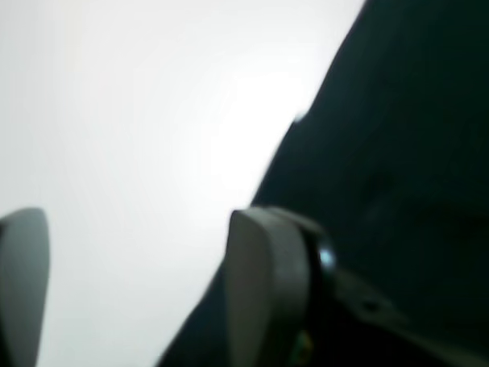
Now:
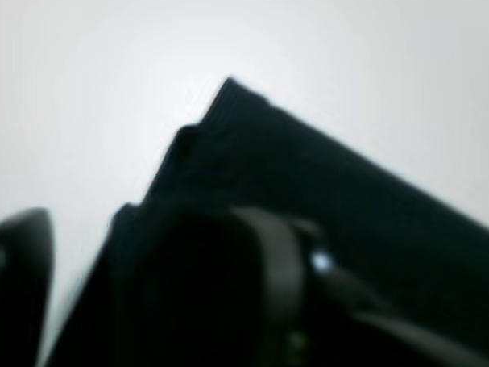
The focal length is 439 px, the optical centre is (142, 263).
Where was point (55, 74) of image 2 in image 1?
[212, 52]
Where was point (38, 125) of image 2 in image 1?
[202, 88]
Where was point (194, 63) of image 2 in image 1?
[317, 35]
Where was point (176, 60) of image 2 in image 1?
[303, 34]
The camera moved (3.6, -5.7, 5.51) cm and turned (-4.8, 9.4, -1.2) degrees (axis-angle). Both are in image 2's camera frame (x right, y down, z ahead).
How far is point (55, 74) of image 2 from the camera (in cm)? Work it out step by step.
Same point in image 1: (212, 52)
Lens distortion: small
Corrected for the turn = (212, 52) rotated by (4.8, -9.4, 1.2) degrees = (146, 9)
Shift in x = 146 - 55 = 91 px
Pixels from centre = 146 - 142 = 4 px
Depth = (focal length * move right - pixels from centre * move ahead) / shift = (439 * 3.6 - 4 * 5.51) / 91 = (1580.4 - 22.04) / 91 = 1558.36 / 91 = 17.1 cm
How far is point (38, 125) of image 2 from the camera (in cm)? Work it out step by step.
Same point in image 1: (202, 88)
Lens distortion: small
Corrected for the turn = (202, 88) rotated by (4.8, -9.4, 1.2) degrees = (135, 46)
Shift in x = 135 - 38 = 97 px
Pixels from centre = 135 - 142 = -7 px
Depth = (focal length * move right - pixels from centre * move ahead) / shift = (439 * 3.6 - (-7) * 5.51) / 97 = (1580.4 - (-38.57)) / 97 = 1618.97 / 97 = 16.7 cm
